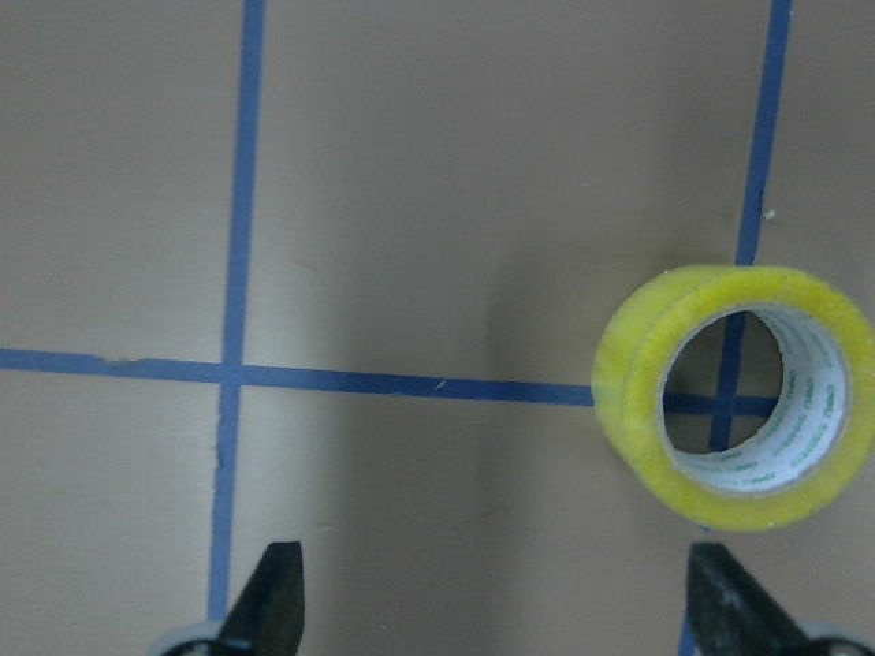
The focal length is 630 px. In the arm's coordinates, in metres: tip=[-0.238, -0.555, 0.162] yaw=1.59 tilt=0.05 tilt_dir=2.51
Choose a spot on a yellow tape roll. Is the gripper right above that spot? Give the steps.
Yellow tape roll: pixel (797, 463)
Where the gripper would land: (460, 424)
Gap right in the image ~ 0.147 m
Gap up in the image ~ -0.014 m
Image right, in the arm's axes = (cos(yaw), sin(yaw)) = (cos(1.59), sin(1.59)) = (-0.019, 1.000)
Image up, in the arm's axes = (-sin(yaw), cos(yaw)) = (-1.000, -0.019)
Move = gap right * image right + gap up * image up = 0.147 * (-0.019, 1.000) + (-0.014) * (-1.000, -0.019) = (0.011, 0.147) m
Goal = tip + move = (-0.238, -0.555) + (0.011, 0.147) = (-0.227, -0.408) m
Distance to move = sqrt(0.011**2 + 0.147**2) = 0.147 m
Lined up (within 0.02 m)? 0.147 >= 0.02, so no
